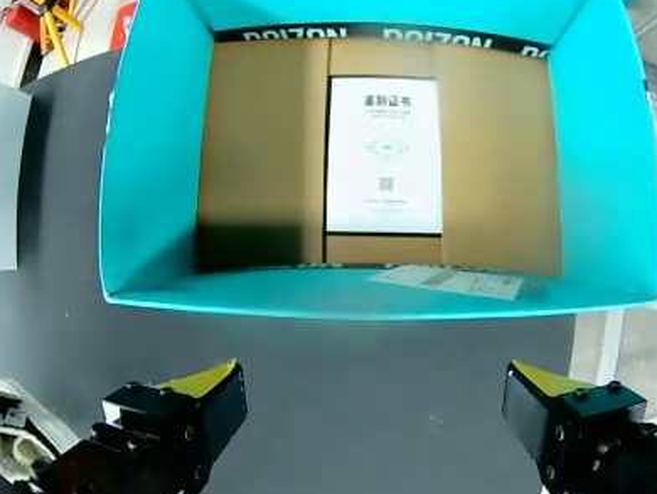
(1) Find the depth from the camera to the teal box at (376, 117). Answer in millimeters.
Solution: 340 millimeters.
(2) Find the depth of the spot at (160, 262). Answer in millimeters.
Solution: 291 millimeters.
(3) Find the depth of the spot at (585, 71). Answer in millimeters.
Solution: 238 millimeters.
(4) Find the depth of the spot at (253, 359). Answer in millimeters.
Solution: 365 millimeters.
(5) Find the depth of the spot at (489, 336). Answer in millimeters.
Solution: 331 millimeters.
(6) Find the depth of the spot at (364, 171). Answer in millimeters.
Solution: 343 millimeters.
